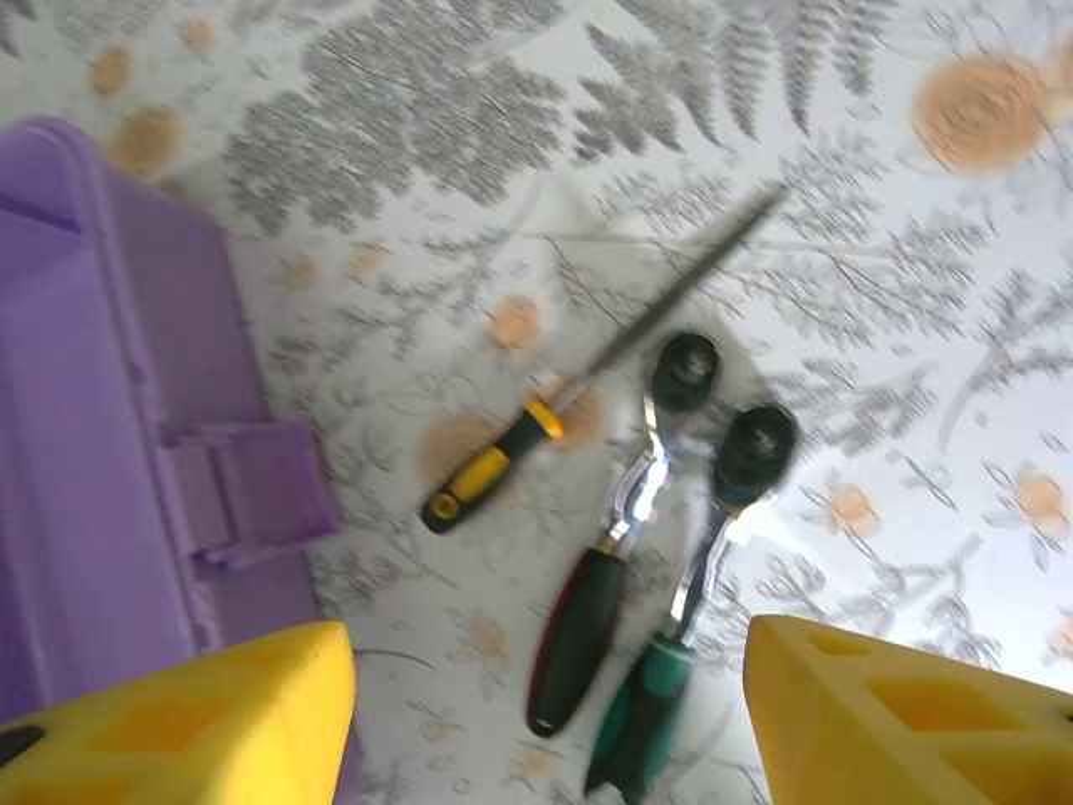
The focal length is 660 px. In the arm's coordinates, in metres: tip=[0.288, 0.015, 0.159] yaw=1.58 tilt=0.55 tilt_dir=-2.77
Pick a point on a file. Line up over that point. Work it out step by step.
File: pixel (607, 351)
Where the gripper would land: (630, 531)
Gap right in the image ≈ -0.006 m
Gap up in the image ≈ 0.065 m
Image right, in the arm's axes = (cos(yaw), sin(yaw)) = (cos(1.58), sin(1.58)) = (-0.009, 1.000)
Image up, in the arm's axes = (-sin(yaw), cos(yaw)) = (-1.000, -0.009)
Move = gap right · image right + gap up · image up = -0.006 · (-0.009, 1.000) + 0.065 · (-1.000, -0.009) = (-0.065, -0.007) m
Goal = tip + move = (0.288, 0.015) + (-0.065, -0.007) = (0.223, 0.008) m
Length of the move = √((-0.065)² + (-0.007)²) = 0.065 m
Lined up already (within 0.02 m)? 0.065 ≥ 0.02, so no
